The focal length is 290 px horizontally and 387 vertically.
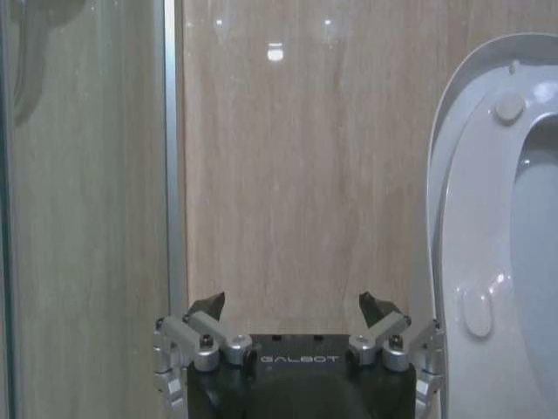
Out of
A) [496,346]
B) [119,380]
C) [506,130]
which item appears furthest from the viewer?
[119,380]

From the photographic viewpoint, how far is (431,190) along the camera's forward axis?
1.175ft

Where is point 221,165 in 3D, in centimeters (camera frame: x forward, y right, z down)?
(63.5, -13.1, -8.0)

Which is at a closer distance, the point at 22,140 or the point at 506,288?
the point at 506,288

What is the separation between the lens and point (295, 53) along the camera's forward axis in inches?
25.05

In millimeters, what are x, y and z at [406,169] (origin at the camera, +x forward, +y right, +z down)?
(618, 280, -72)

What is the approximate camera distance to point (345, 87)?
629 mm

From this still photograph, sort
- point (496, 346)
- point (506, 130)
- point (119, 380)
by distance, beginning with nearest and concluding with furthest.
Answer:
point (496, 346) → point (506, 130) → point (119, 380)

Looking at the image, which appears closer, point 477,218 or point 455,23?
point 477,218

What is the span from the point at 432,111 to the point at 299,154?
0.304 meters

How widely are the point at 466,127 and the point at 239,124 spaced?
436 mm

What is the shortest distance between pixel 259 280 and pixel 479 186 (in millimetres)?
420

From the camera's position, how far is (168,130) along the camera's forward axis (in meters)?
0.618

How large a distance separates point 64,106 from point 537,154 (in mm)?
891

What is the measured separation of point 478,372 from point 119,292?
63.2 centimetres

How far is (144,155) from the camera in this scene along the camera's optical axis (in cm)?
61.0

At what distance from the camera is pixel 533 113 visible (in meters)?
0.358

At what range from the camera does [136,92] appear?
0.618 m

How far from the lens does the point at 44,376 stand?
0.631 m

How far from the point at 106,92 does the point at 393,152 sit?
0.648 meters

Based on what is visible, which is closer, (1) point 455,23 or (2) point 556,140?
(2) point 556,140

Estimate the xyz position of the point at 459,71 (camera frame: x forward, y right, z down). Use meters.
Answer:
(0.389, 0.250, -0.148)

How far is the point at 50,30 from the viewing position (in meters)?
0.650
